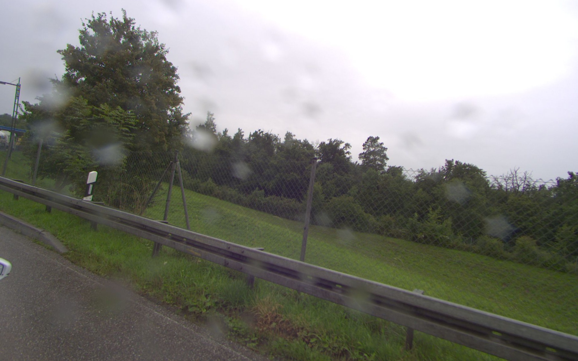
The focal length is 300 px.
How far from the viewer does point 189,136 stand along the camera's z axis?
18816mm

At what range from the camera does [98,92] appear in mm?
15374

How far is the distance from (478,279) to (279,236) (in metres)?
21.8

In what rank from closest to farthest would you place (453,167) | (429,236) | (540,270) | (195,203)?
1. (540,270)
2. (429,236)
3. (195,203)
4. (453,167)

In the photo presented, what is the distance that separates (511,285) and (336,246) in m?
17.8

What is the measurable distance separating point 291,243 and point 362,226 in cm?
1284

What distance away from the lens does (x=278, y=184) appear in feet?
234

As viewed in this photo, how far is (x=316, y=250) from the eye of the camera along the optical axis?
108 feet

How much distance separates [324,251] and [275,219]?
1580 cm

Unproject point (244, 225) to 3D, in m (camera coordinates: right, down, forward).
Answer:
(-6.23, 4.79, 40.41)

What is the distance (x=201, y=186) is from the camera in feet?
213

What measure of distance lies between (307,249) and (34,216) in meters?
28.2

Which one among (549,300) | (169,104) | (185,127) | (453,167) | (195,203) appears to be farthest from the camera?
(453,167)

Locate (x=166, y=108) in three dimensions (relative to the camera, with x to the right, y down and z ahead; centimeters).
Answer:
(-656, -409, 1574)

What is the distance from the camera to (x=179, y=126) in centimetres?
1908

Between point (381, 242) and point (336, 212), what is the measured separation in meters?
7.70

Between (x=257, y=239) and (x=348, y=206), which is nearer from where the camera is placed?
(x=257, y=239)

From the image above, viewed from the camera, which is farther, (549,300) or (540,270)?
(540,270)

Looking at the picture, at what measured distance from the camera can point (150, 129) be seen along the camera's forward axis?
16.4 m

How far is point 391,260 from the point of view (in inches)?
1336

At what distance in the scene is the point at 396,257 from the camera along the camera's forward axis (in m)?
35.4

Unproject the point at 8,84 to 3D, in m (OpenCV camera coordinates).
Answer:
(-32.62, -11.63, 34.36)

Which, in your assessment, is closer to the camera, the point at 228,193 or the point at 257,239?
the point at 257,239
